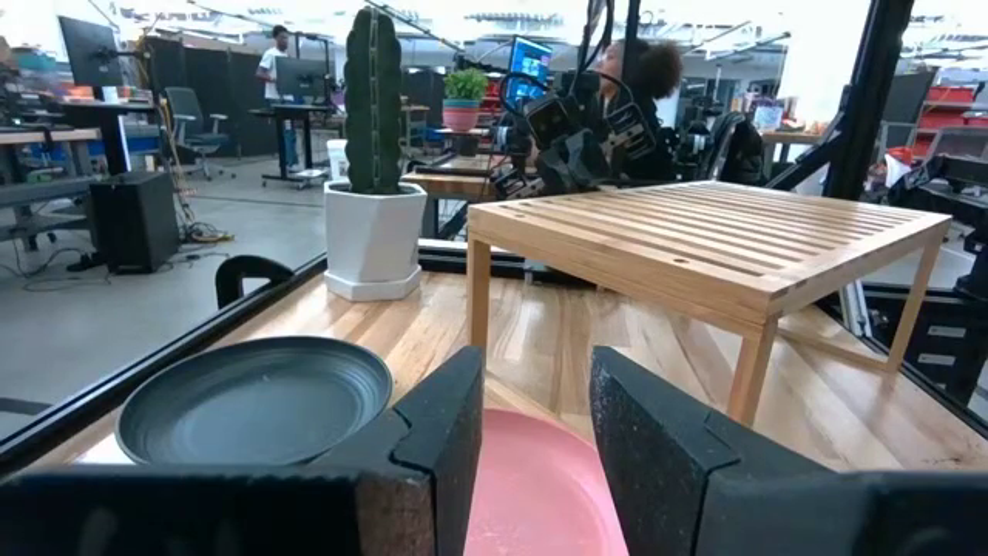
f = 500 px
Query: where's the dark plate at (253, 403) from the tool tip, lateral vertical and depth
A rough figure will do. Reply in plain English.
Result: The end effector reaches the dark plate at (253, 403) with its fingertips after moving 22 cm left, 19 cm down and 27 cm forward.
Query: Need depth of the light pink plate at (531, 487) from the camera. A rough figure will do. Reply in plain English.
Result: Looking through the camera, the light pink plate at (531, 487) is about 35 cm away.
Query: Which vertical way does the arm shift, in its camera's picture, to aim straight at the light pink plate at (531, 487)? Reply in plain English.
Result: From the wrist cam's viewpoint, getting the tool on the light pink plate at (531, 487) means going down.
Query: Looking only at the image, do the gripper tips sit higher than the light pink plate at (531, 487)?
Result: Yes.
